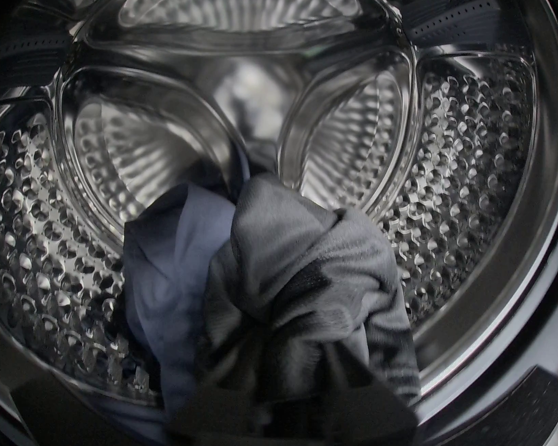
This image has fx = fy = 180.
[request] How far into the scene is the spot at (397, 210), counting from the camera? (Unit: centimetres) No need to be exact. Answer in a sentence.
[reply] The spot at (397, 210) appears at a camera distance of 26 cm.
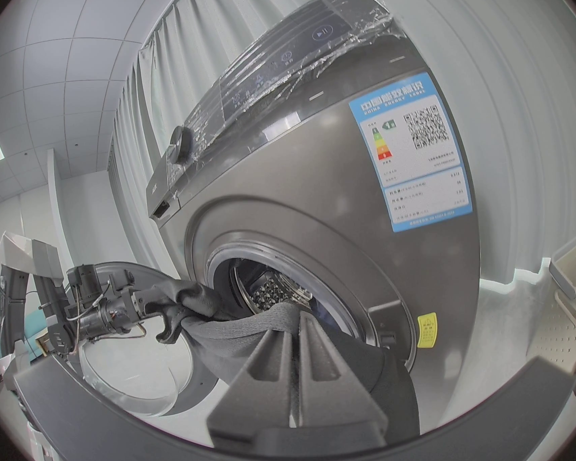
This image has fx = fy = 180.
[request] How far into the scene is the spot at (431, 354), counting from the camera? (Unit: centimetres) No need to be exact. Answer in a sentence.
[reply] The spot at (431, 354) appears at a camera distance of 14 cm.
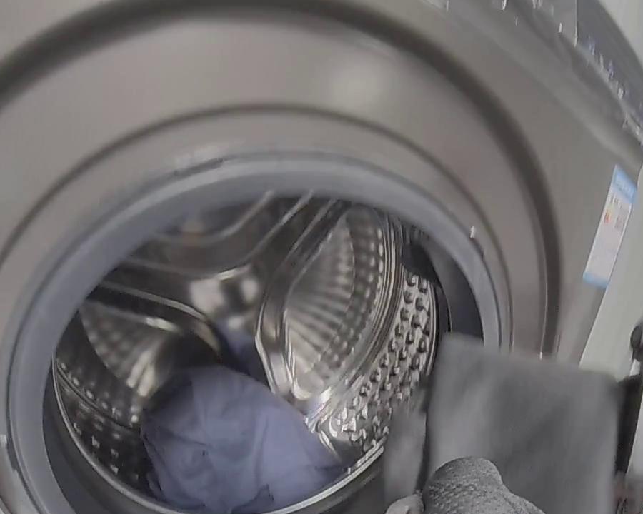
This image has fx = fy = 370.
[request] How far into the scene is the drum seen at (237, 443), counting from the camera? (Unit: centimetres) No need to be exact. Answer in a sentence.
[reply] The drum seen at (237, 443) appears at a camera distance of 36 cm.
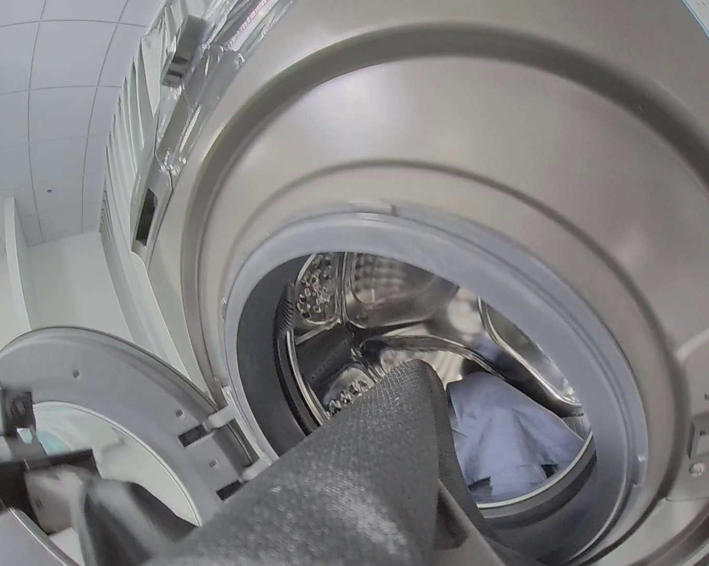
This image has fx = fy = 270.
[request] How far into the scene is the spot at (527, 406), counting from the camera? (Unit: centimetres) No need to be exact. Answer in a sentence.
[reply] The spot at (527, 406) appears at a camera distance of 26 cm.
